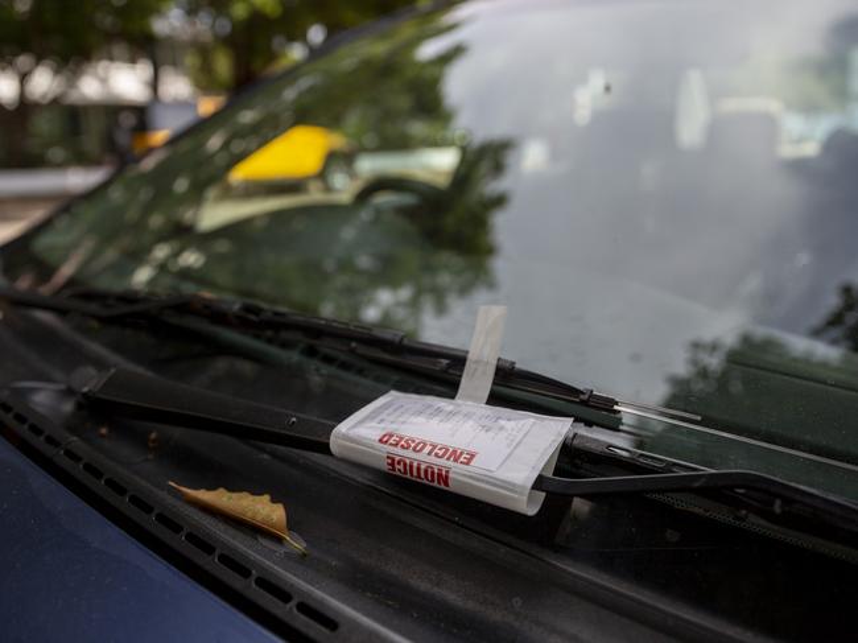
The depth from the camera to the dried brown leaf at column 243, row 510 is 58.1 centimeters.
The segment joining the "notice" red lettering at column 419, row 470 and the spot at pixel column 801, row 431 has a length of 19.8 centimeters.
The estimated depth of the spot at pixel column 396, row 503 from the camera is 59.6 centimeters.
